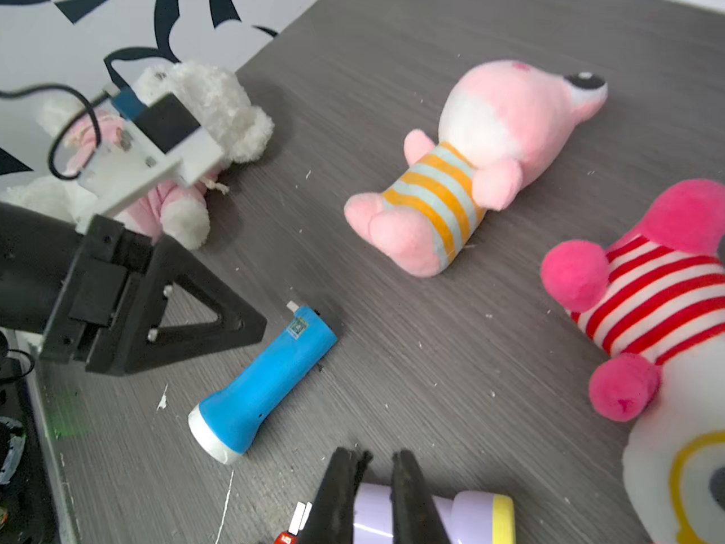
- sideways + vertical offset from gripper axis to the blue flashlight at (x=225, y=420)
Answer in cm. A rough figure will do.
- 11 cm left; 13 cm down
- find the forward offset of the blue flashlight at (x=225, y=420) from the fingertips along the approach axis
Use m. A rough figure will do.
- 0.13 m
